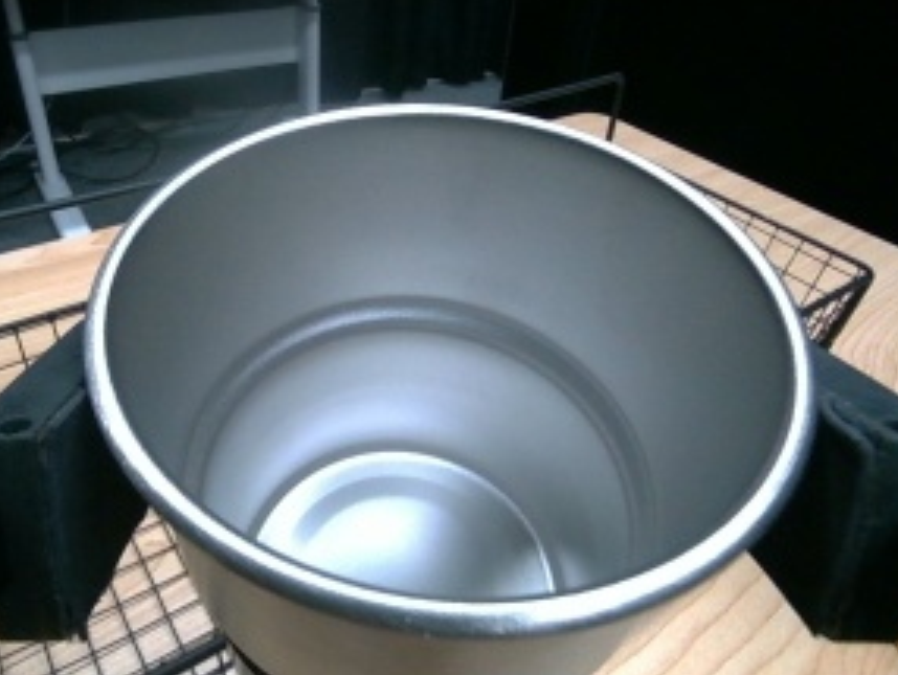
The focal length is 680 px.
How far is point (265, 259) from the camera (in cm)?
9.5
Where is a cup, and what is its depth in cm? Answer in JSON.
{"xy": [447, 397], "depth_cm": 11.9}
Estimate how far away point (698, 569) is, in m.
0.050
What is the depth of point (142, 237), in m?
0.075
